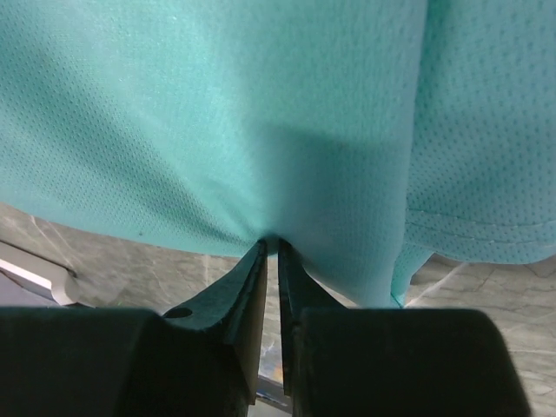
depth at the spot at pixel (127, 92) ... 0.108 metres
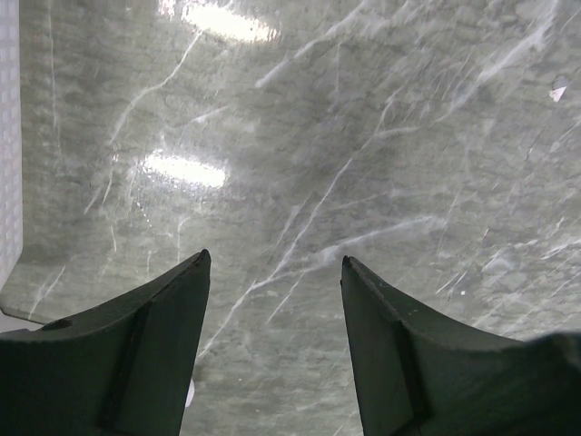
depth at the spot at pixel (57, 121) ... 0.224 metres
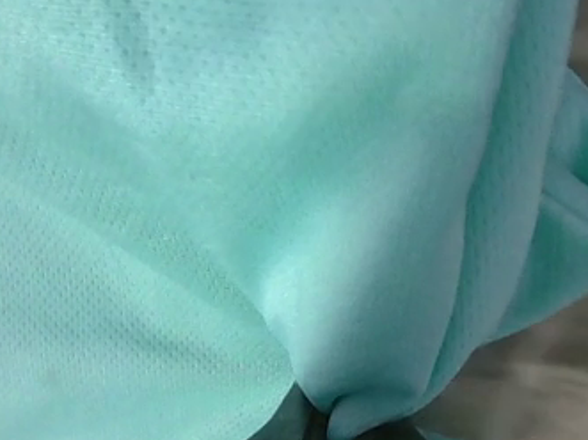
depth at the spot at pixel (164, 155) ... 0.124 metres
